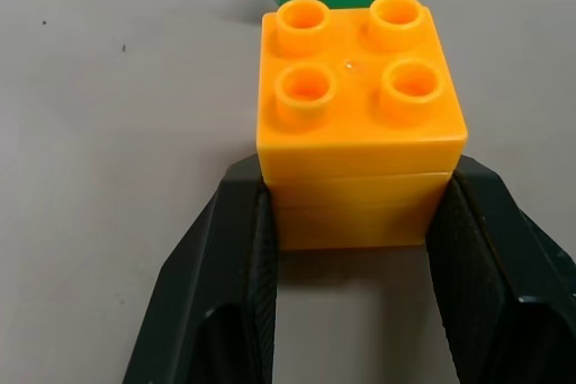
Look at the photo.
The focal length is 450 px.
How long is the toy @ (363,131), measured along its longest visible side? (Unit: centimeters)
roughly 4.6 cm

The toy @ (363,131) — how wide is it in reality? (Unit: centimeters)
roughly 3.3 cm

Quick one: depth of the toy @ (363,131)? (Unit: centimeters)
roughly 7.0 cm

